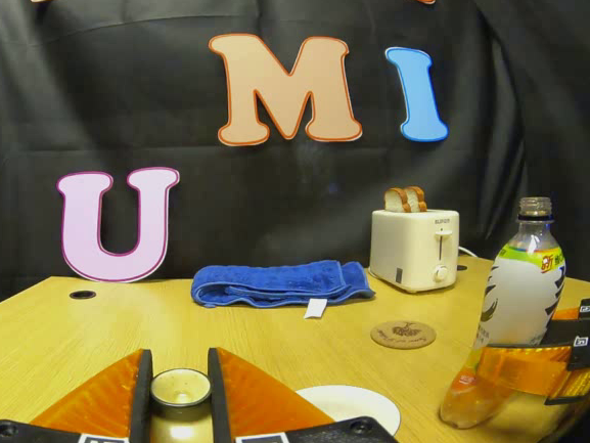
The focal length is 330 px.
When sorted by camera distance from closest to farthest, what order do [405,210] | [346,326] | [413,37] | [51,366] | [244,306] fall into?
[51,366] < [346,326] < [244,306] < [405,210] < [413,37]

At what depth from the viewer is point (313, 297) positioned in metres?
0.548

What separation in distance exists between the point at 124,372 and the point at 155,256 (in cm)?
58.7

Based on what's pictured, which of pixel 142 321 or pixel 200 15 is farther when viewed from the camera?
pixel 200 15

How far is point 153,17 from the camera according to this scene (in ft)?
2.009

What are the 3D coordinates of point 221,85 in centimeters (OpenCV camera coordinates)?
(-14.8, -34.8, 66.8)

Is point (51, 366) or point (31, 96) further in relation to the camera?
point (31, 96)

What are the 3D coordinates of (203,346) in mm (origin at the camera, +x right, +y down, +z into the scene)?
(-100, 176, 367)

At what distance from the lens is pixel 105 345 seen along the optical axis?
32.5 centimetres

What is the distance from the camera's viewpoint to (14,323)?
1.034ft

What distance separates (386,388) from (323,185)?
54.5cm

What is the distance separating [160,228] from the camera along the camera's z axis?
665 mm

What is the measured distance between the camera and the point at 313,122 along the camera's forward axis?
0.724 metres

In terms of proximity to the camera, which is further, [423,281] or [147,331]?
[423,281]

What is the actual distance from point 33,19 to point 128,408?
104.1 cm

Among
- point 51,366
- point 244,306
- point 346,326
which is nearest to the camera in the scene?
point 51,366

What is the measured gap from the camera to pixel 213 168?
683 millimetres

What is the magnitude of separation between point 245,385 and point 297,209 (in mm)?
625

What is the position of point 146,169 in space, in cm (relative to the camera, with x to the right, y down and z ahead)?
(-31.9, -13.0, 65.1)

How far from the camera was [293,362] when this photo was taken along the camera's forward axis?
338 mm

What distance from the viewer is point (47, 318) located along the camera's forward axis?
1.198 feet

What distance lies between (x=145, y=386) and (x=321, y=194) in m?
0.666

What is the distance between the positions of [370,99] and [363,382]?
2.259ft
